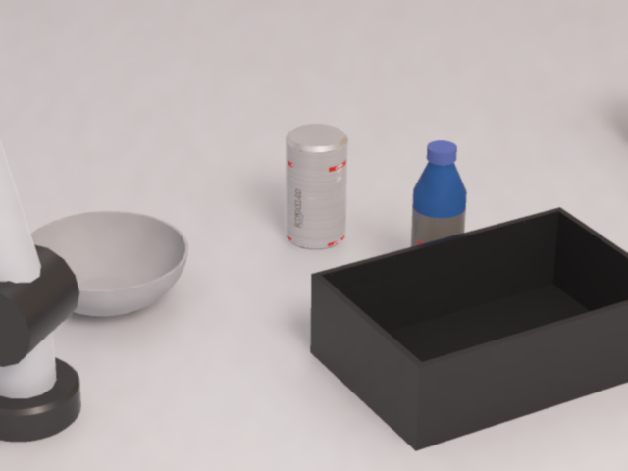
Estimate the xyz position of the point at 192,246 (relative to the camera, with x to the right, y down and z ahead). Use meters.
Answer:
(-0.130, 0.012, 2.031)

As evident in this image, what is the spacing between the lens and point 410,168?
2206 mm

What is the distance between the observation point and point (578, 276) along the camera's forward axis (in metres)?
1.918

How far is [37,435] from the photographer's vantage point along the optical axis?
5.573 ft

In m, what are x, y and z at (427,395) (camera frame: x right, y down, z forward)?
(0.100, 0.142, 1.675)

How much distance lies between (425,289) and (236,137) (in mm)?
478

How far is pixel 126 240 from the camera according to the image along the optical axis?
6.508 ft

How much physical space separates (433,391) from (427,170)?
290 mm

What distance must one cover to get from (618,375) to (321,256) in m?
0.375

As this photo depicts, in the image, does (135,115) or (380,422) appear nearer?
(380,422)

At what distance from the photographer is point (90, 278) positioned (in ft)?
6.429

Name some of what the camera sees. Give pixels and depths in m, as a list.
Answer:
- bowl [117,258]: 1.979 m

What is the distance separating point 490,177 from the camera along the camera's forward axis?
7.180 feet

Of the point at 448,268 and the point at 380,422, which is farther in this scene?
the point at 448,268

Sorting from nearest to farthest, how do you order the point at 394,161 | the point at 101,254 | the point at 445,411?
the point at 445,411 < the point at 101,254 < the point at 394,161

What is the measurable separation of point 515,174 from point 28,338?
750 millimetres

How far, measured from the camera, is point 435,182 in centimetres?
187.8

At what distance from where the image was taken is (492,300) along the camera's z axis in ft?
6.328
